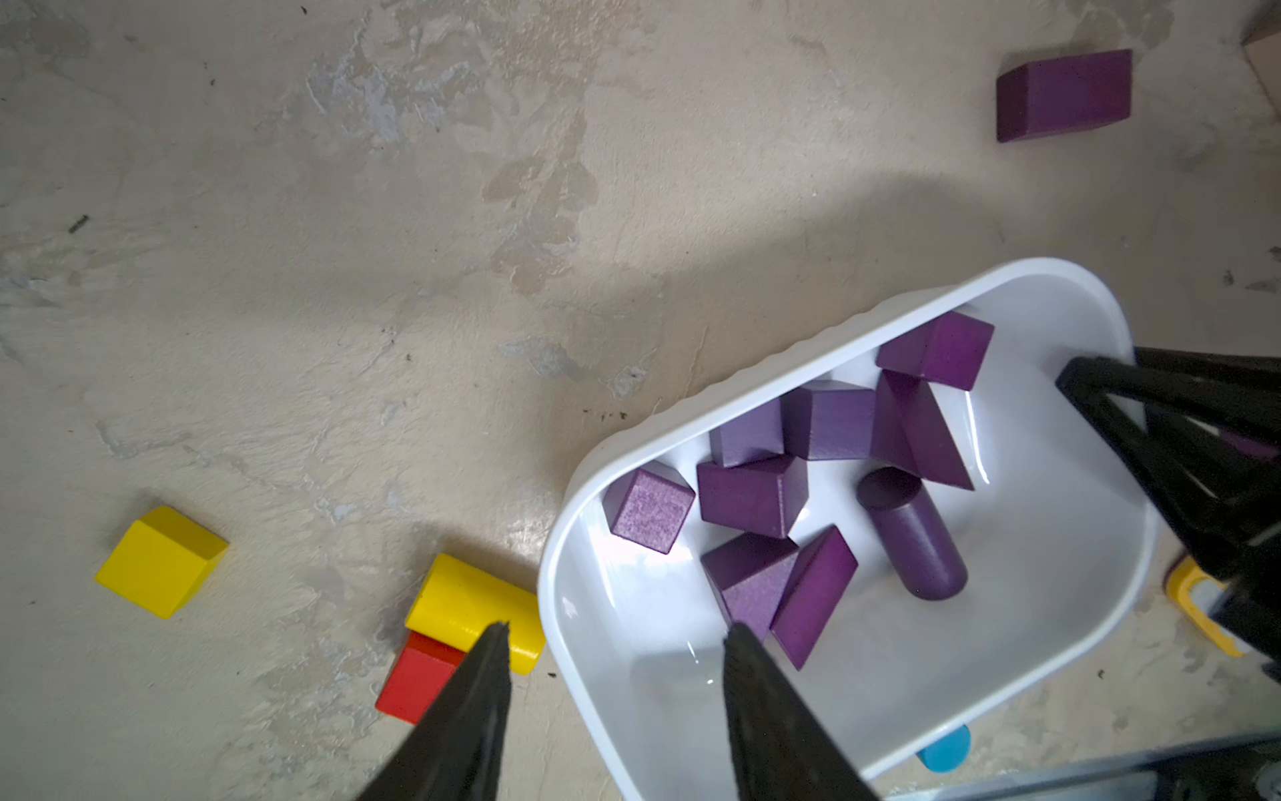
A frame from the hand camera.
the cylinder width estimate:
0.029 m
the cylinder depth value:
0.211 m
